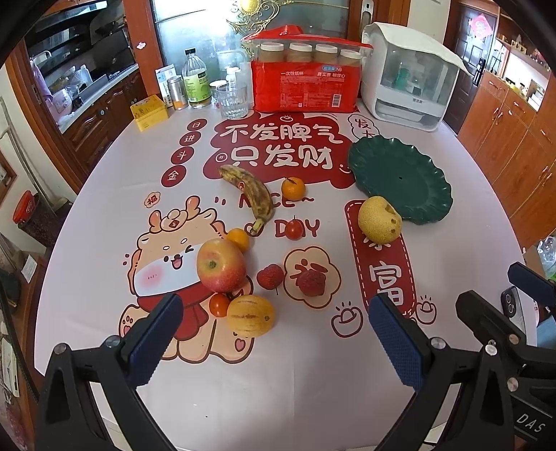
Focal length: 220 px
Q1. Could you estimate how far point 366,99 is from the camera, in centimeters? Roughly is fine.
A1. Roughly 54 centimeters.

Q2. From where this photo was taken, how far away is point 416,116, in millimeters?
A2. Maybe 507 millimeters.

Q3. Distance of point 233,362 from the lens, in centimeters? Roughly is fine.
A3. It's about 23 centimeters away.

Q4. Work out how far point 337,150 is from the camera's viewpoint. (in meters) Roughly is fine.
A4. The depth is 0.45 meters.

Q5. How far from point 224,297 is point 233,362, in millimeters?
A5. It's about 86 millimeters.

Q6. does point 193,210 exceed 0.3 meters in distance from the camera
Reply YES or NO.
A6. YES

